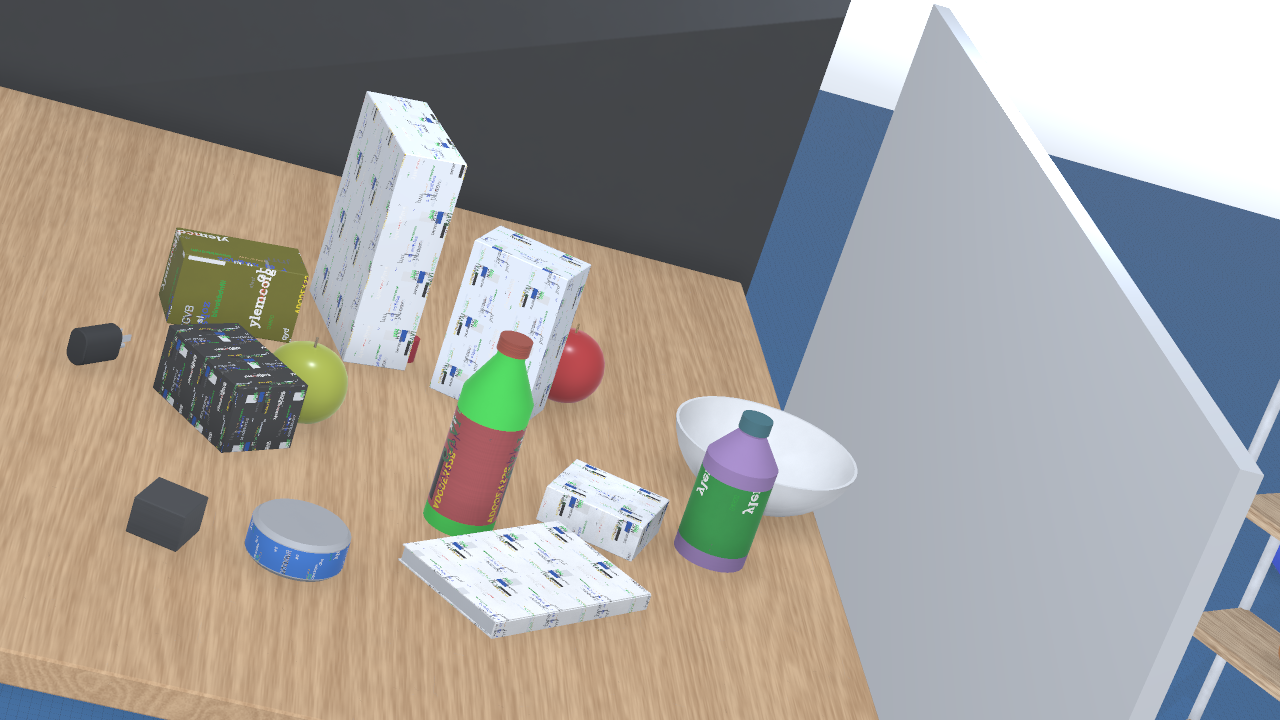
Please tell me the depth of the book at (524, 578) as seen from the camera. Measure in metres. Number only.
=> 2.29
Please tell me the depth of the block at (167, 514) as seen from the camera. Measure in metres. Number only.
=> 2.17
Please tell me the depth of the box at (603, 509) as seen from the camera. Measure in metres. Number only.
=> 2.42
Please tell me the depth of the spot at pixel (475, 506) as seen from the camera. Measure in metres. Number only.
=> 2.35
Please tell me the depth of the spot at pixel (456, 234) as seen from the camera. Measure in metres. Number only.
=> 3.05
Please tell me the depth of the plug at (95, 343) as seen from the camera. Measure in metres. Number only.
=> 2.43
